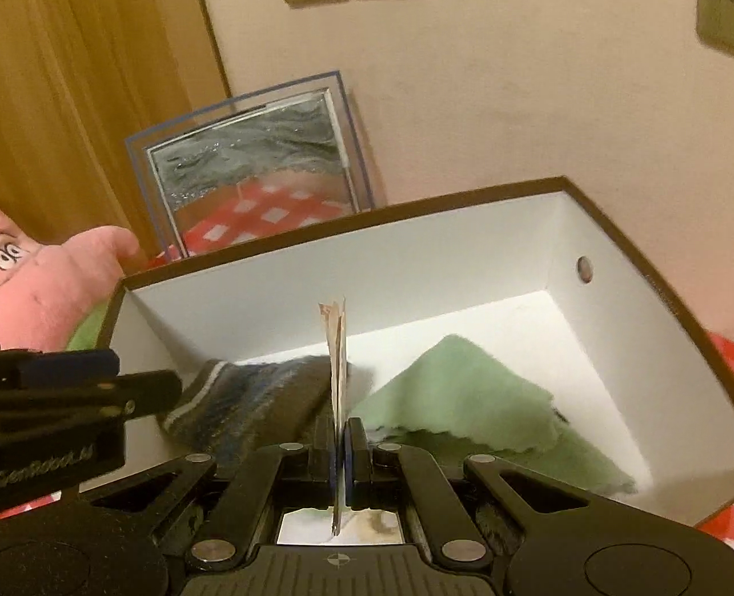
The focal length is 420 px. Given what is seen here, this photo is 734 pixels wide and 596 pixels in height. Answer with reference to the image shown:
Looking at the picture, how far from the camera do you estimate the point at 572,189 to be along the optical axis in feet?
0.915

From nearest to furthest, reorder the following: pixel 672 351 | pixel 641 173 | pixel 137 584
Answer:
1. pixel 137 584
2. pixel 672 351
3. pixel 641 173

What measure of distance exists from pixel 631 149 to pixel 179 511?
36.5 centimetres

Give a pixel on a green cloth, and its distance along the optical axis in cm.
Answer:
(470, 393), 25.6 cm

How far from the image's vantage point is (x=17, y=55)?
26.3cm

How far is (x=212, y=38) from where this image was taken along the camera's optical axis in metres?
0.454

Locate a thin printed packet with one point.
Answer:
(337, 363)

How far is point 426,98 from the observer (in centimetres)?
37.2

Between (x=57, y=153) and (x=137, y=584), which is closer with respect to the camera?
(x=137, y=584)

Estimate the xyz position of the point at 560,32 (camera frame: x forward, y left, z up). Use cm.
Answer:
(25.5, -15.1, 20.4)

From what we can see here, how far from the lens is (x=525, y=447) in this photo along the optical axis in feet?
0.751

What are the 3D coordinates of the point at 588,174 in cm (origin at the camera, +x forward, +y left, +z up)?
(32.0, -19.0, 10.7)

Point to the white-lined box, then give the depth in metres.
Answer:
(652,323), 0.217 metres

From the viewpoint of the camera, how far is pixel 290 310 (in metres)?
0.325

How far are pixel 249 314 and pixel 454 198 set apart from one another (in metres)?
0.174

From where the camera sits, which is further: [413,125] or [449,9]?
[413,125]

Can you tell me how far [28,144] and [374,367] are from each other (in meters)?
0.410

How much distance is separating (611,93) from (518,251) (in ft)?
0.501

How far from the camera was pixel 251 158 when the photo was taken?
387 mm

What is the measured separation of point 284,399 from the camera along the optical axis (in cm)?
25.5
